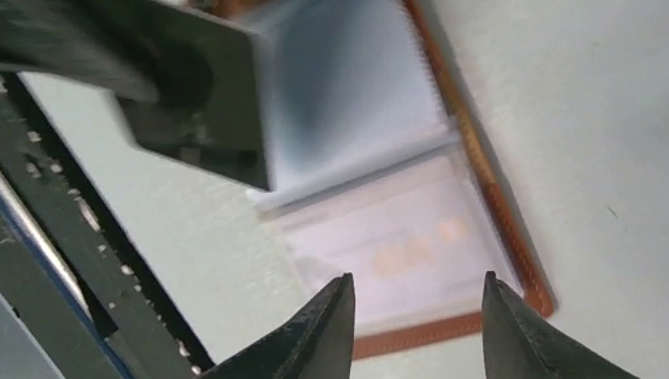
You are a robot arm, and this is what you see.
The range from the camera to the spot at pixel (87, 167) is 30.3 centimeters.
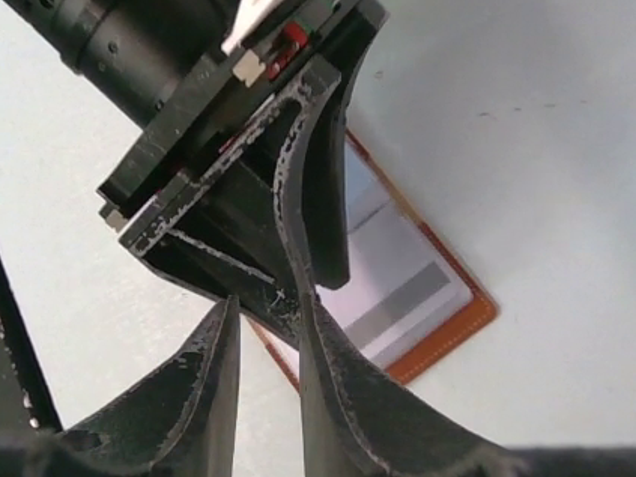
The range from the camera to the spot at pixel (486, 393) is 31.8 centimeters.
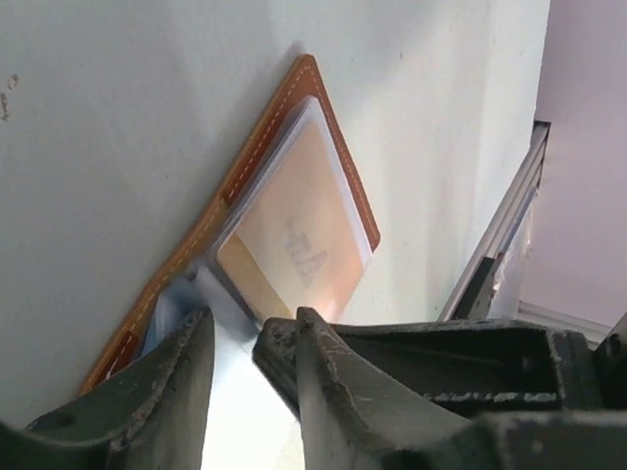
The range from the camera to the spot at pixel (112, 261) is 11.8 centimeters.
